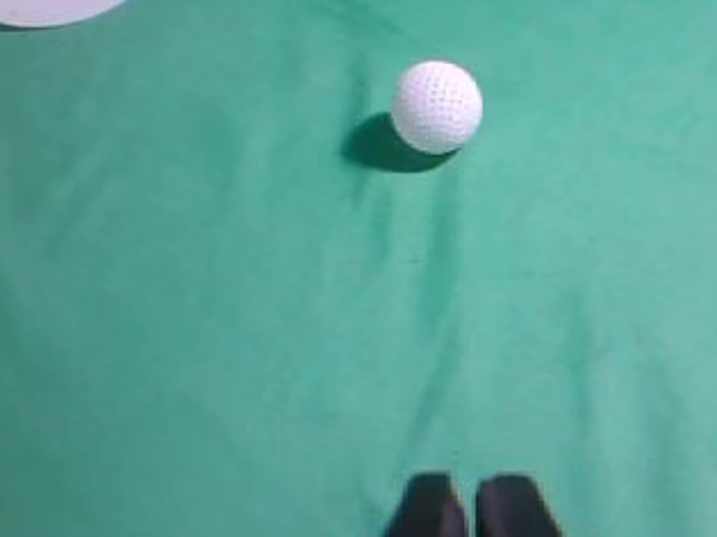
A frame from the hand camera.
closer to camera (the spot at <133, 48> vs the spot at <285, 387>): the spot at <285, 387>
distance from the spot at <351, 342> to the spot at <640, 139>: 0.16 meters
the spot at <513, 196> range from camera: 0.47 meters
